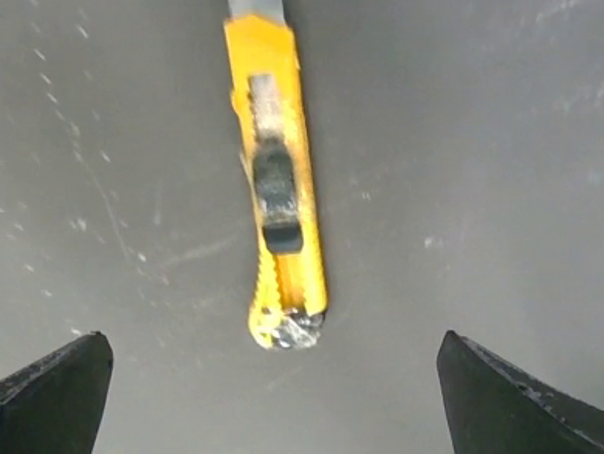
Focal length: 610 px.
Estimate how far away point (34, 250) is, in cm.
26.1
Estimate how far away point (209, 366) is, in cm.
27.6
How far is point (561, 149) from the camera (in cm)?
20.4
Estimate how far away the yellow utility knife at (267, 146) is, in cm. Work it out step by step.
Actual span: about 2.3 cm
Opposite edges: (243, 148), (307, 143)
Apparent span = sqrt((307 - 243)^2 + (148 - 143)^2) = 64 px
Depth = focal length * actual span / apparent span = 610 * 2.3 / 64 = 21.9 cm
